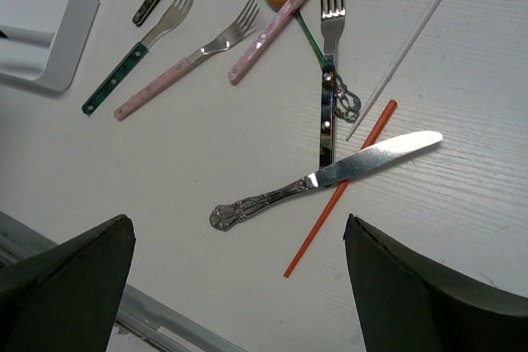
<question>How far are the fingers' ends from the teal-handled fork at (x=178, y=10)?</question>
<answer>About 40.1cm straight-line.</answer>
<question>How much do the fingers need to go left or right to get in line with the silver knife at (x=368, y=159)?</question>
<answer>Roughly 10.5cm right.</answer>
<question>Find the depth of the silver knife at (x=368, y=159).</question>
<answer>About 34.8cm from the camera.</answer>
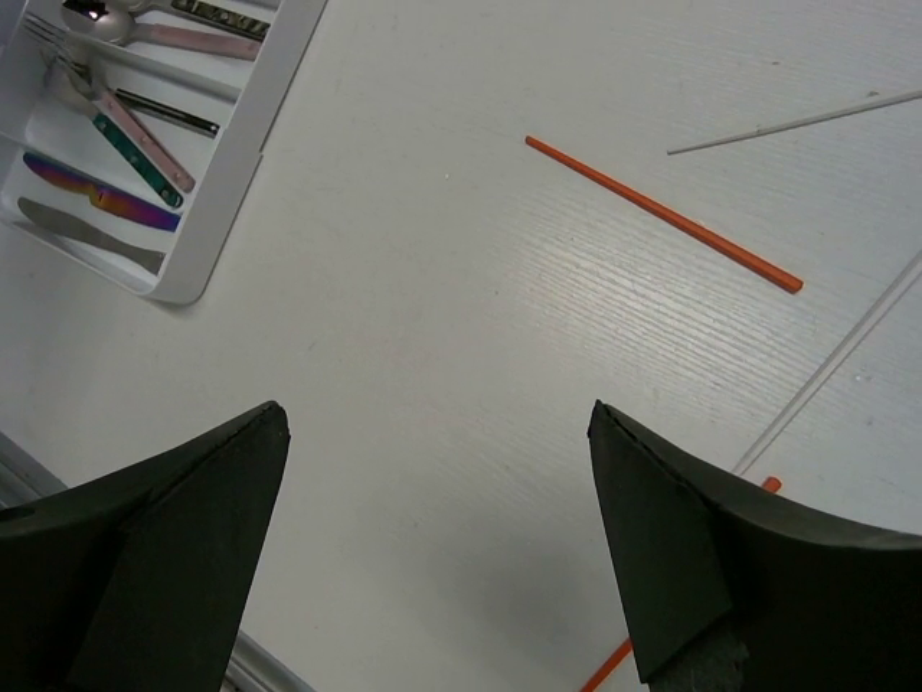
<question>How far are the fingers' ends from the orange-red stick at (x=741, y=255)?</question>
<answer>About 24.9cm straight-line.</answer>
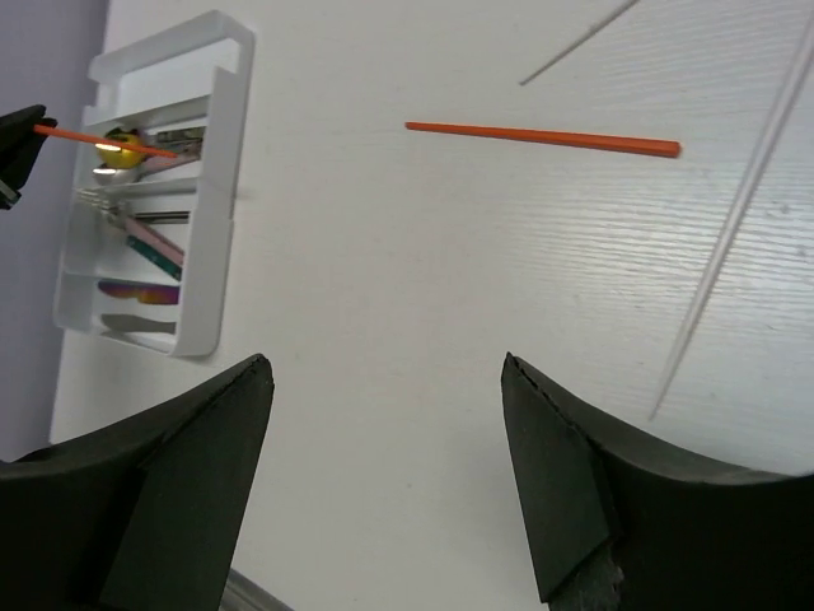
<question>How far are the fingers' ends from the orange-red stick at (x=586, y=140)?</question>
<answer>About 22.2cm straight-line.</answer>
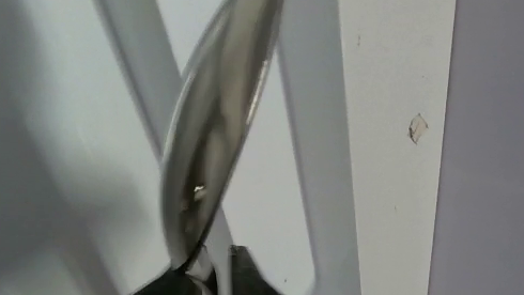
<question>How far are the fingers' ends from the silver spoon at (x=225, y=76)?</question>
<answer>About 6.8cm straight-line.</answer>
